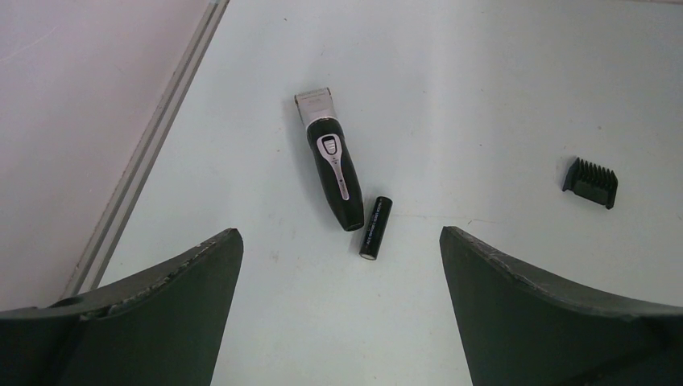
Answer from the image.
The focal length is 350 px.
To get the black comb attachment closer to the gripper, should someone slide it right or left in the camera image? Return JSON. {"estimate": "left"}
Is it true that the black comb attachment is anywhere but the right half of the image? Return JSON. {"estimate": "no"}
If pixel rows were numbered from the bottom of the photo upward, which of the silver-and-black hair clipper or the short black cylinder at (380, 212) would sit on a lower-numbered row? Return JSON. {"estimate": "the short black cylinder"}
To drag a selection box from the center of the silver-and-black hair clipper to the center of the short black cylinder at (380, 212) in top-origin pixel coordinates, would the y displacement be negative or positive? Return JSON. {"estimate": "positive"}
